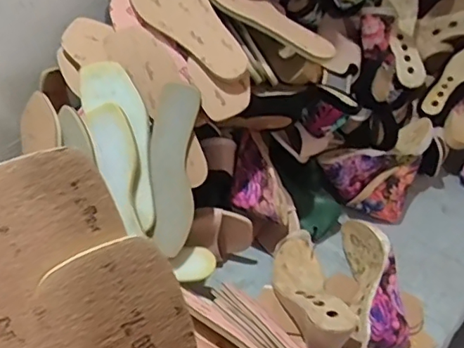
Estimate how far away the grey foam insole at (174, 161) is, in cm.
71.9
